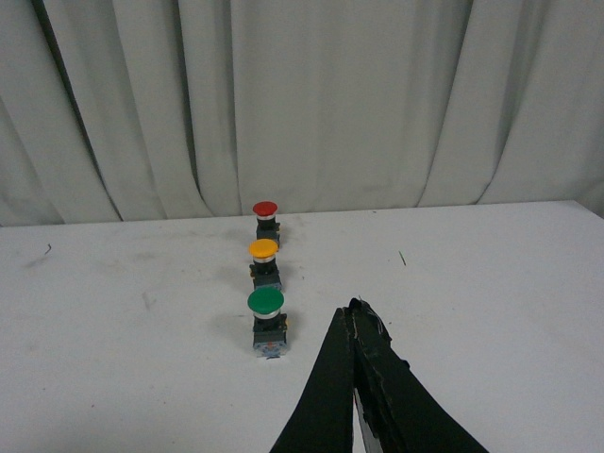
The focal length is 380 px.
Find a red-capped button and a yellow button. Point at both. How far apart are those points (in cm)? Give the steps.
Red-capped button: pixel (265, 208), depth ≈ 57.4 cm
Yellow button: pixel (262, 249), depth ≈ 47.3 cm
Offset across the image ≈ 5.9 cm
Depth offset = 57.4 - 47.3 = 10.1 cm
Distance = sqrt(offset across the image^2 + depth offset^2) = sqrt(5.9^2 + 10.1^2) = 11.7 cm
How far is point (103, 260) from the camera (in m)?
0.593
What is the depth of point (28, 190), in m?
0.655
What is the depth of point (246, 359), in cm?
42.0
